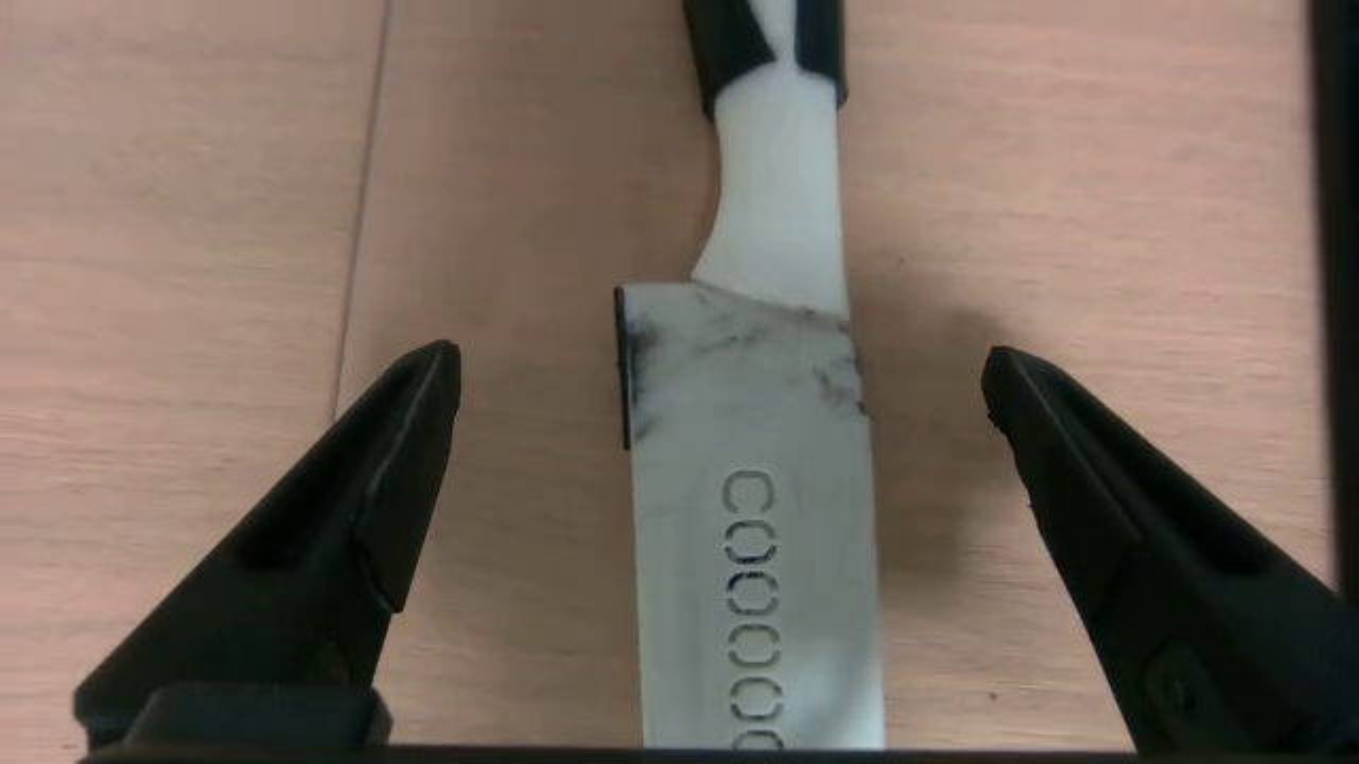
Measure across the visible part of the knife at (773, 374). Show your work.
Real size: about 4.4 cm
Edge pixels: (623, 384), (858, 369)
Size in the image = sqrt((858 - 623)^2 + (384 - 369)^2) = 235 px
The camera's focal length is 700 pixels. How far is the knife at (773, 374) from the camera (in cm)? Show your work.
Distance = focal length * real size / size in the image = 700 * 4.4 / 235 = 13.1 cm
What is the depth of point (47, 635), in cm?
12.9
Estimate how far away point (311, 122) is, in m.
0.150
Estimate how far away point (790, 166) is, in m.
0.138
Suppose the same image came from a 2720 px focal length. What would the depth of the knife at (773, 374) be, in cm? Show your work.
Distance = focal length * real size / size in the image = 2720 * 4.4 / 235 = 50.9 cm
